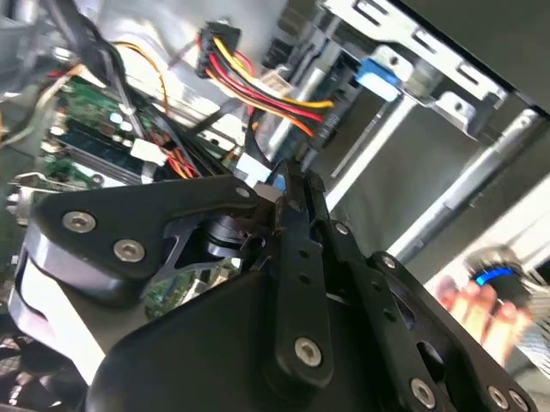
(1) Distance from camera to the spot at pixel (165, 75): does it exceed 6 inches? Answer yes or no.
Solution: yes
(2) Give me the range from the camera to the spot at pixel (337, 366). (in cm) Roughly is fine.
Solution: The spot at pixel (337, 366) sits about 7 centimeters away.
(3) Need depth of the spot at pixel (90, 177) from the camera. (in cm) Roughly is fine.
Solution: I'd estimate 32 centimeters.
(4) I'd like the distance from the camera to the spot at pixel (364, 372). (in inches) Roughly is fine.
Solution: Roughly 3 inches.
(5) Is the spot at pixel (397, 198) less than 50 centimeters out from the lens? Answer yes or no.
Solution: yes
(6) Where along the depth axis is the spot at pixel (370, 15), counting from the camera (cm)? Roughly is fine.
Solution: 12 centimeters.
